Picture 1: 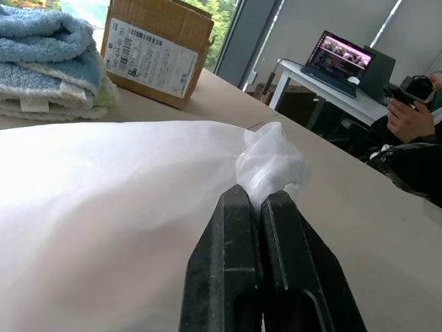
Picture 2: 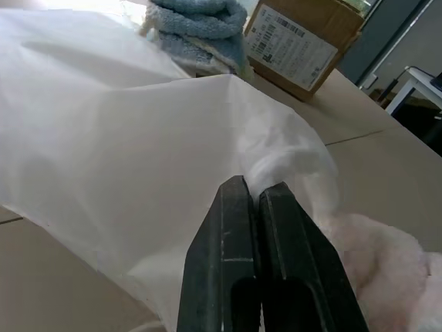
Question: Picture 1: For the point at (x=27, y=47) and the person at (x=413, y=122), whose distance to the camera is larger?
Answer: The person at (x=413, y=122) is the more distant one.

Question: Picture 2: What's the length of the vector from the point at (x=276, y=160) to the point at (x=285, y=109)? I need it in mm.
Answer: Approximately 33 mm.

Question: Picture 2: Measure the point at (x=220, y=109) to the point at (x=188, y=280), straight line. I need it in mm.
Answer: Straight line: 79 mm.

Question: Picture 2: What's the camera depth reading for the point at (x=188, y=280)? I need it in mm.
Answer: Around 61 mm.

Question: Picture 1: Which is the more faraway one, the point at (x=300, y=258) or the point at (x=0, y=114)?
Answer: The point at (x=0, y=114) is deeper.

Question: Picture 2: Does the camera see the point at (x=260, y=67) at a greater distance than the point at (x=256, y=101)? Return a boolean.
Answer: True

